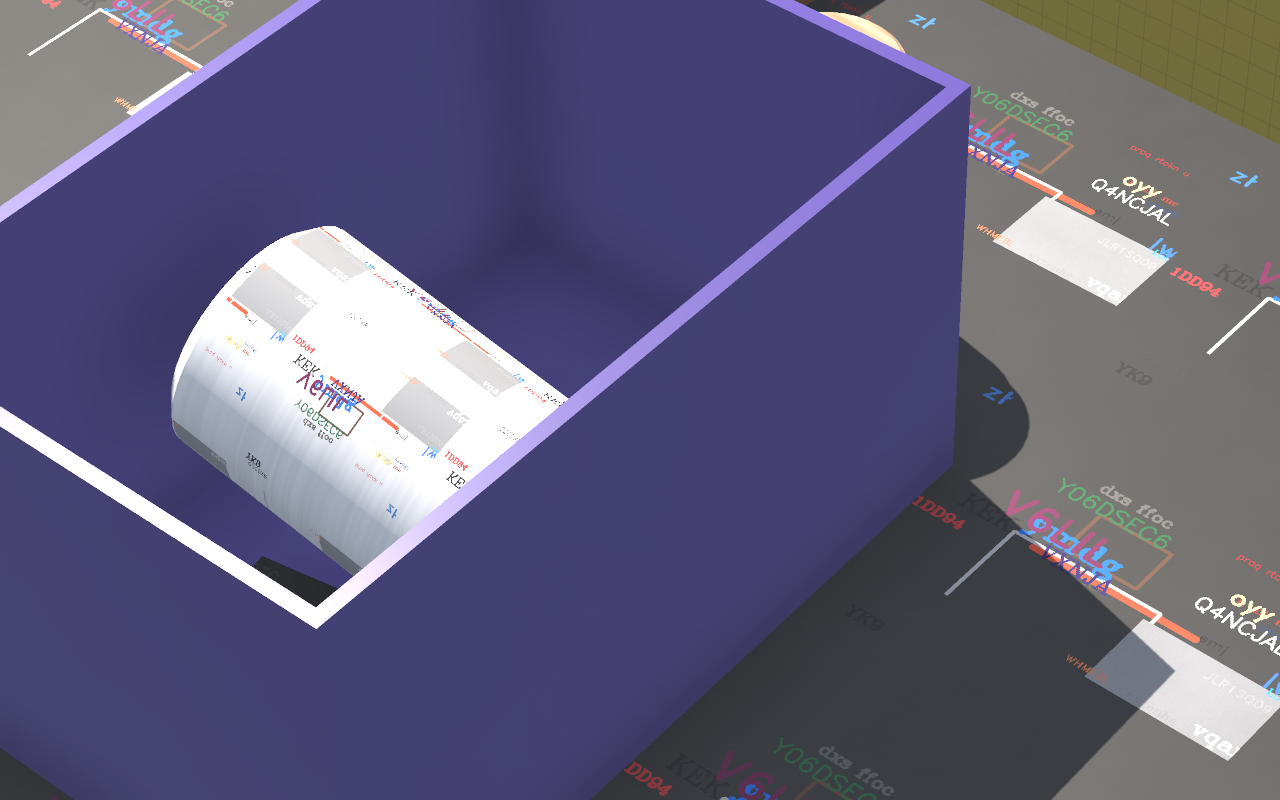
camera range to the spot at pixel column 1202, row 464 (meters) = 1.24
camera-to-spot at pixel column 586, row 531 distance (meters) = 1.05
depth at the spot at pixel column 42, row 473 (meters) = 1.02
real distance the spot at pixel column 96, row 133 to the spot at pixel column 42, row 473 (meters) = 0.39
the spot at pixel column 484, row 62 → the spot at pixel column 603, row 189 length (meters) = 0.06
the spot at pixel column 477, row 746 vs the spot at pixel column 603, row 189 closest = spot at pixel column 477, row 746
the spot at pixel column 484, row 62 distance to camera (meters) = 1.25
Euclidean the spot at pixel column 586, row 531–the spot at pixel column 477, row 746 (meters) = 0.07
